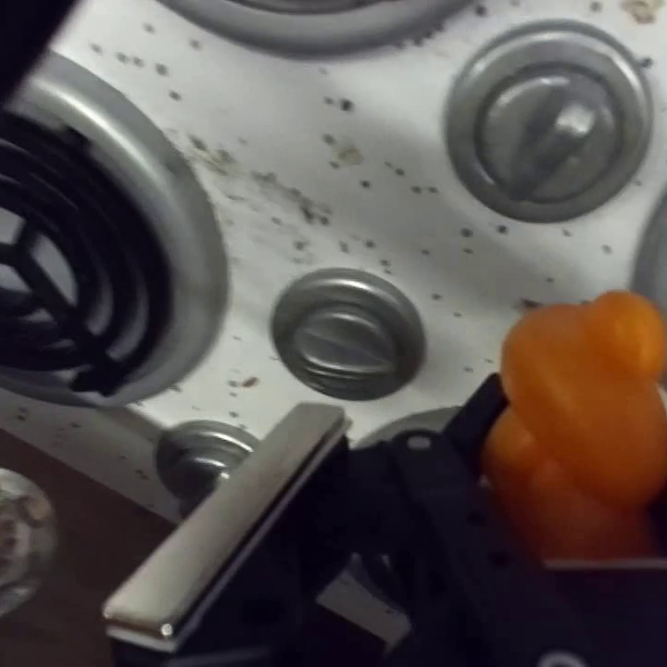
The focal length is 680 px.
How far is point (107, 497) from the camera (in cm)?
29.8
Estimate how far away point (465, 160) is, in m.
0.19
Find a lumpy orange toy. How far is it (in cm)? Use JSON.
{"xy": [581, 438], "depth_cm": 11.7}
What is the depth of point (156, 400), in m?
0.27
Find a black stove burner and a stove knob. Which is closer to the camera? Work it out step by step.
Black stove burner: at (83, 330), depth ≈ 23.4 cm
Stove knob: at (548, 103), depth ≈ 17.5 cm
Comparison: 17.5 < 23.4
Answer: stove knob
